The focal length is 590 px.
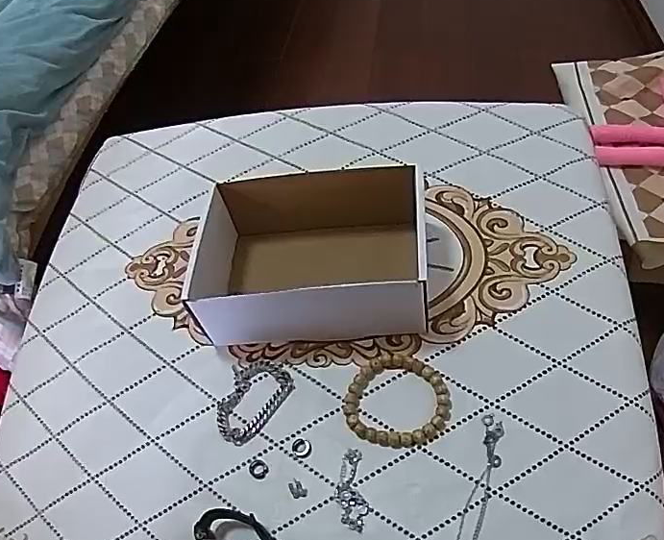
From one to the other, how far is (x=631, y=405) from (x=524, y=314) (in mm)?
112

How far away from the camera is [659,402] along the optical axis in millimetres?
716

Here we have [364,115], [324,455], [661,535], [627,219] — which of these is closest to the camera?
[661,535]

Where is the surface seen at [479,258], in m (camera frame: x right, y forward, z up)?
(0.123, 0.489, 0.010)

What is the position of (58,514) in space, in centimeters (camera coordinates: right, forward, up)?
(-23.6, 41.8, -18.0)

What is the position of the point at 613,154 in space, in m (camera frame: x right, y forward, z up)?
(0.418, 0.827, 0.192)

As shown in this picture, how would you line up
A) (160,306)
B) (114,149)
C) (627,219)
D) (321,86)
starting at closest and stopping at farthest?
(160,306)
(114,149)
(627,219)
(321,86)

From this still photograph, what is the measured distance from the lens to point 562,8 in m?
1.547

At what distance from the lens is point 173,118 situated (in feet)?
4.735

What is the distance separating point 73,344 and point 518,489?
0.408 metres

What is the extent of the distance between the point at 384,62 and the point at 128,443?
122.6cm

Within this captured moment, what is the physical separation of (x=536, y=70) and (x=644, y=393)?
3.807 feet

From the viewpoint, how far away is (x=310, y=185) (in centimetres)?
49.8

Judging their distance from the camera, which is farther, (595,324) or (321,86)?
(321,86)

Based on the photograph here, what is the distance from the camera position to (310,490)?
39.5 centimetres

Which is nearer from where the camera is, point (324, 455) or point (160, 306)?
point (324, 455)

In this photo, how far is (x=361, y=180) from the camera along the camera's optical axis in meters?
0.487

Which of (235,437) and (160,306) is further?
(160,306)

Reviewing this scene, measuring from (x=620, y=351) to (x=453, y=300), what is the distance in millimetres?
139

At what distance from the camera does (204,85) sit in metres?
1.513

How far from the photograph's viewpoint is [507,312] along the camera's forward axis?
1.483 ft

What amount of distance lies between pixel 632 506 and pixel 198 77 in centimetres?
150.4

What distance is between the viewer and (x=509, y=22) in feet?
4.951
